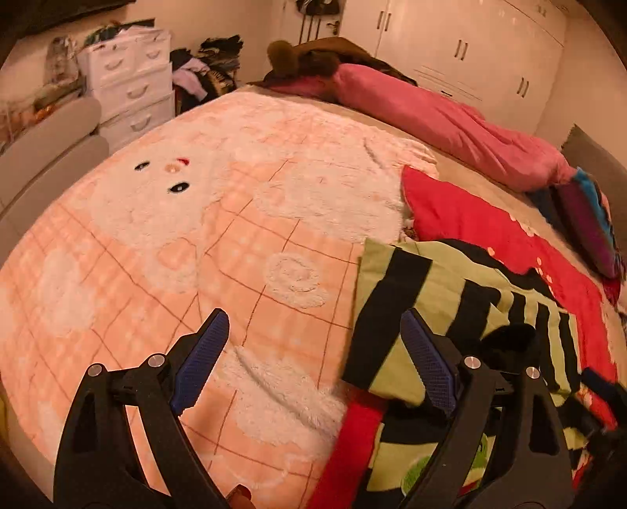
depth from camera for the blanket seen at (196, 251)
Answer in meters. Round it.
0.25 meters

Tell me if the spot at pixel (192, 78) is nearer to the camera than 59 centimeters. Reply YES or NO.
NO

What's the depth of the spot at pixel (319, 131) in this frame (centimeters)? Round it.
53 centimeters

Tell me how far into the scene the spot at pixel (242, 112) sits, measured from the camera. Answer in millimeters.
564 millimeters

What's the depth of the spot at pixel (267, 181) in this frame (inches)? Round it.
14 inches

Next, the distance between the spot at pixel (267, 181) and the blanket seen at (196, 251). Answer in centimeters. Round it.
16 centimeters

